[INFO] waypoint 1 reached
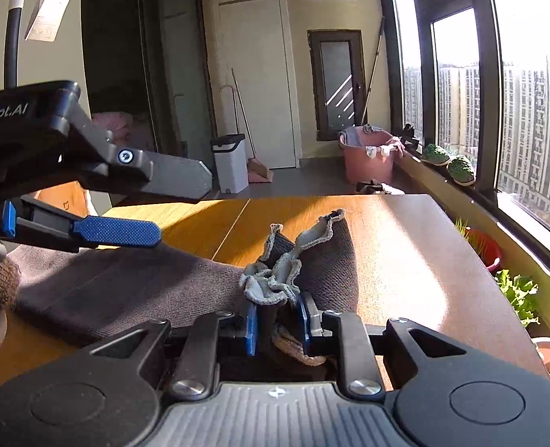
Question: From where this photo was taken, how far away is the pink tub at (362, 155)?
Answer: 185 cm

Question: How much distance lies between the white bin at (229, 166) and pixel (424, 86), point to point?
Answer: 141 cm

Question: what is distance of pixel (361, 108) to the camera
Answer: 238 cm

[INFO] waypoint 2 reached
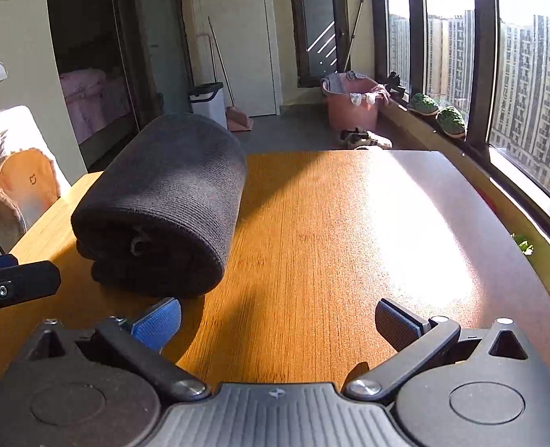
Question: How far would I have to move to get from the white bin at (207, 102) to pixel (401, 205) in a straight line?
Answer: 179 cm

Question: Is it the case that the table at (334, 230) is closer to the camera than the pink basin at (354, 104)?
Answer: yes

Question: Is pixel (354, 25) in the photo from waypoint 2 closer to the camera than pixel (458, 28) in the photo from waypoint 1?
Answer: no

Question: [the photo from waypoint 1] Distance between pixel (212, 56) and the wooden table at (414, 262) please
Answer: 253 cm

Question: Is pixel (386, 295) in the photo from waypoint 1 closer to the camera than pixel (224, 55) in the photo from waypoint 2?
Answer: yes

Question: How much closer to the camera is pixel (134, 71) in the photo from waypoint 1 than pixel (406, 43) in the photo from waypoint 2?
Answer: 29 cm

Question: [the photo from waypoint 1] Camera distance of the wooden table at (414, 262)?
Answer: 25 cm

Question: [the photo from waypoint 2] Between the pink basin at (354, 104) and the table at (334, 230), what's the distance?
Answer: 172 cm

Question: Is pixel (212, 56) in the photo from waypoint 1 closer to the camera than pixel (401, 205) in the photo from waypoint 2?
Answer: no

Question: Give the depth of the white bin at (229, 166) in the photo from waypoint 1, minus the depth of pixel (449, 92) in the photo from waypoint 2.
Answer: 68 cm

